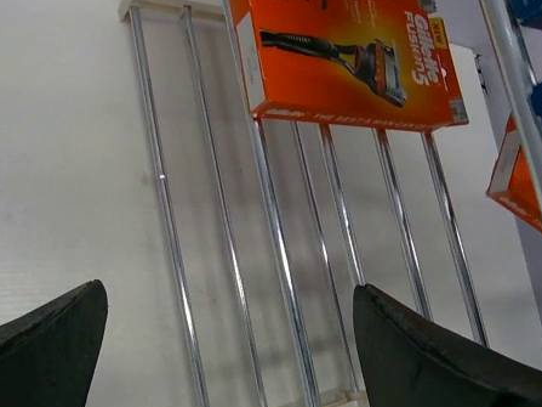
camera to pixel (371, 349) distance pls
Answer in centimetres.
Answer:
It's 12.6 centimetres away.
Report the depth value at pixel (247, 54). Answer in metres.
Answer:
0.304 metres.
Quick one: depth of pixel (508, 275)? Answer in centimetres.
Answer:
Approximately 74.7 centimetres.
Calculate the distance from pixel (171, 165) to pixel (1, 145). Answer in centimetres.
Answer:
That's roughly 15.5 centimetres.
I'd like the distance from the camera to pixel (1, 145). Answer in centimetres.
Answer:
I'd say 40.0 centimetres.
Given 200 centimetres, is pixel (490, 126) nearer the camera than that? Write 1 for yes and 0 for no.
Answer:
1
